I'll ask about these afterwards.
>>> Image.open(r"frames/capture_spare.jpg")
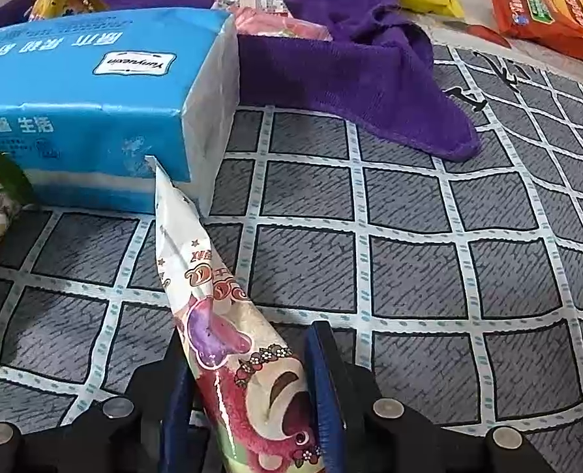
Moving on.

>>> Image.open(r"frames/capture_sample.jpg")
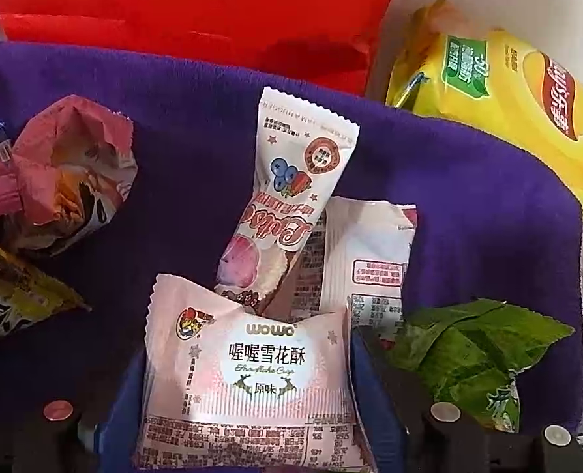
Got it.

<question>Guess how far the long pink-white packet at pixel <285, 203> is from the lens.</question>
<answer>It's 136 mm away.</answer>
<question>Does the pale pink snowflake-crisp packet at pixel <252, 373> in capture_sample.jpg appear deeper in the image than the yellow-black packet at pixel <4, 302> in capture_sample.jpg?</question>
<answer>No</answer>
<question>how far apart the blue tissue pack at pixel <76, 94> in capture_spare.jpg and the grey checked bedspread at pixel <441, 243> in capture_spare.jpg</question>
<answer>roughly 145 mm</answer>
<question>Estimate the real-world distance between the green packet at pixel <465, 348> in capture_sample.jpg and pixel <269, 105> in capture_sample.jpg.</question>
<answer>I get 102 mm.</answer>
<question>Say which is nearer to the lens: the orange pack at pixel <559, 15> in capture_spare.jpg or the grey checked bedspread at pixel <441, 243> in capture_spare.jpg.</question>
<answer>That would be the grey checked bedspread.</answer>
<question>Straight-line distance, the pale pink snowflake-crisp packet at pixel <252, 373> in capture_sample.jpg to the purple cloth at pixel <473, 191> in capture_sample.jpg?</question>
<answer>Somewhere around 138 mm.</answer>
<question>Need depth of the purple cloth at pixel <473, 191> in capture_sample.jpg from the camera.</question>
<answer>177 mm from the camera.</answer>
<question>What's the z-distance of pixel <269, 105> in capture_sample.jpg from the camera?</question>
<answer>Roughly 139 mm from the viewpoint.</answer>
